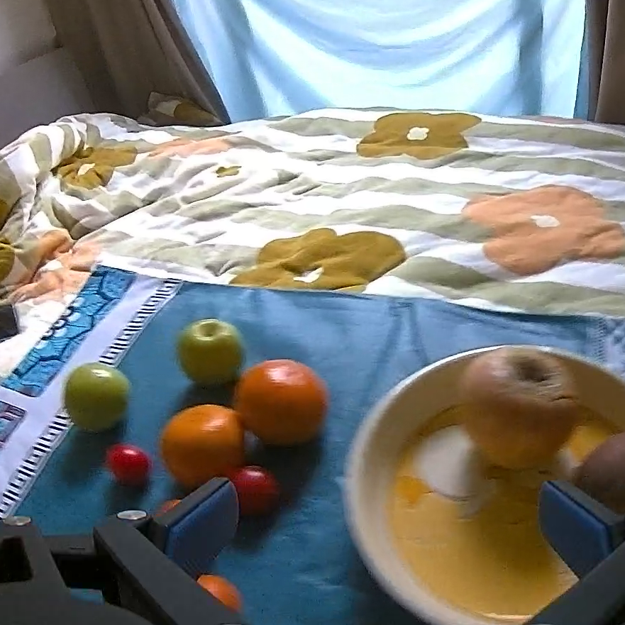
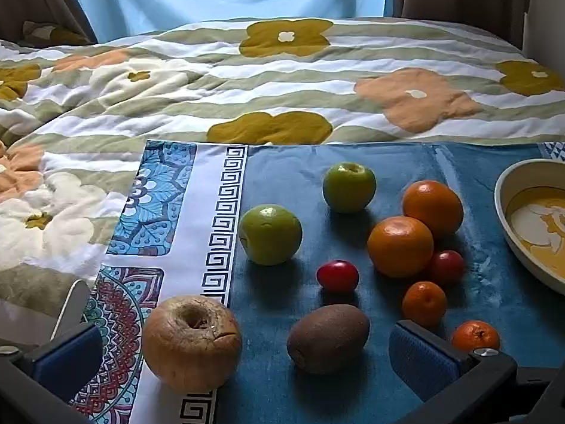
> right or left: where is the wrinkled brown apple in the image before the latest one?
right
